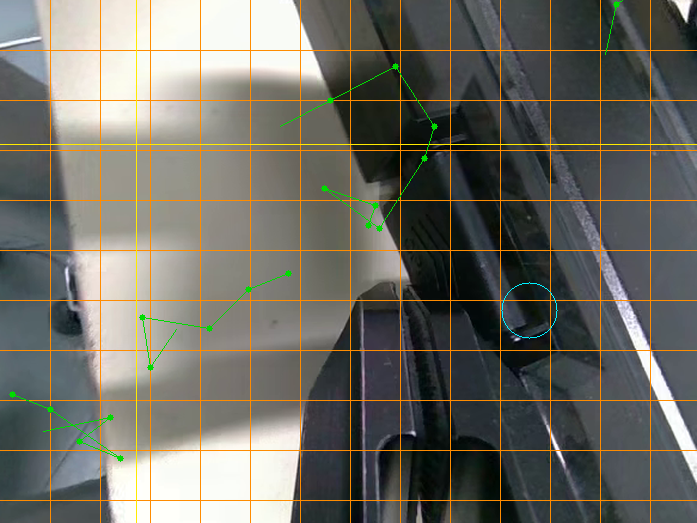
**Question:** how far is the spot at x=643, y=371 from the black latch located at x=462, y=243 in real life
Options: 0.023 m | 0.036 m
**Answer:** 0.036 m

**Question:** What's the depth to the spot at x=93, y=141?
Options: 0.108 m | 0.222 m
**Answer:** 0.108 m

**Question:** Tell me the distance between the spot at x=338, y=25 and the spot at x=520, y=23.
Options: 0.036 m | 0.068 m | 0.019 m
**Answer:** 0.036 m

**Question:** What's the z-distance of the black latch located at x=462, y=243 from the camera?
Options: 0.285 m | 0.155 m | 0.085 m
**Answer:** 0.085 m

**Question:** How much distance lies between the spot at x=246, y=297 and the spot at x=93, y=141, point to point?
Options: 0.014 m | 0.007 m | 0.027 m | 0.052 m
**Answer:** 0.052 m

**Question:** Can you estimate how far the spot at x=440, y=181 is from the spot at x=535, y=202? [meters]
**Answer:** 0.017 m

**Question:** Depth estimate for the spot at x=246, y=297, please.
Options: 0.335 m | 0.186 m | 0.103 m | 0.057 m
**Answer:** 0.103 m

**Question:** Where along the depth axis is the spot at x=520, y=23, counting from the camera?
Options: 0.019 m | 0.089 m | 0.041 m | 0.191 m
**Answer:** 0.089 m

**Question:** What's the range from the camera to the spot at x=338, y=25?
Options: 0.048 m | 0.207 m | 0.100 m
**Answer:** 0.100 m

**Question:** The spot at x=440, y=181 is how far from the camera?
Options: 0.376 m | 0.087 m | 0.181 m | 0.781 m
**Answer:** 0.087 m

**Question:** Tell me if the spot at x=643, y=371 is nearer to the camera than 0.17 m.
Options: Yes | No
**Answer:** Yes

